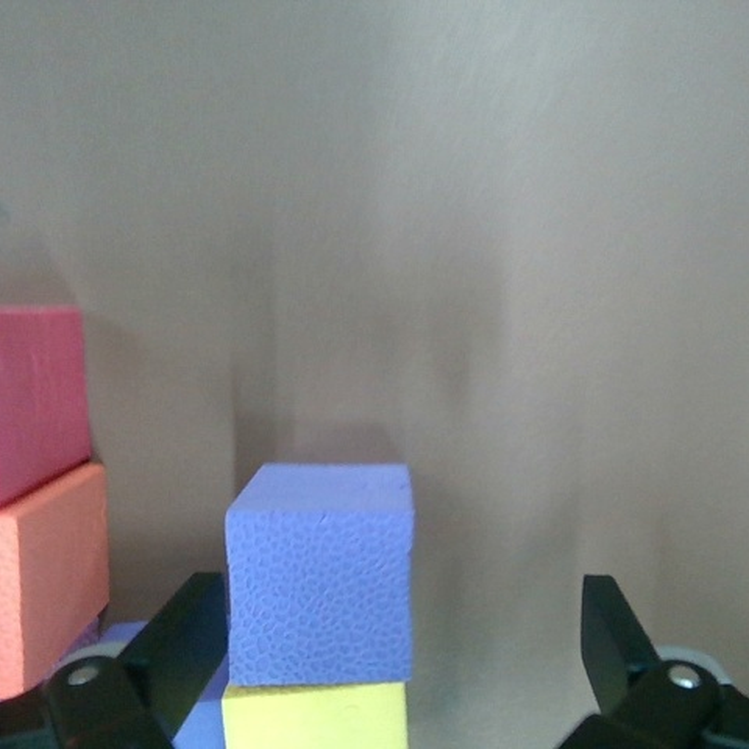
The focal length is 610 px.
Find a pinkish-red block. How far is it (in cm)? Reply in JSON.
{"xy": [11, 375], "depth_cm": 18.9}
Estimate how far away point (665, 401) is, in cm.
26.1
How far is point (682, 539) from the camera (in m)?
0.27
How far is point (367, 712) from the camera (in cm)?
18.5
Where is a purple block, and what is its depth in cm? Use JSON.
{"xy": [317, 534], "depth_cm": 17.7}
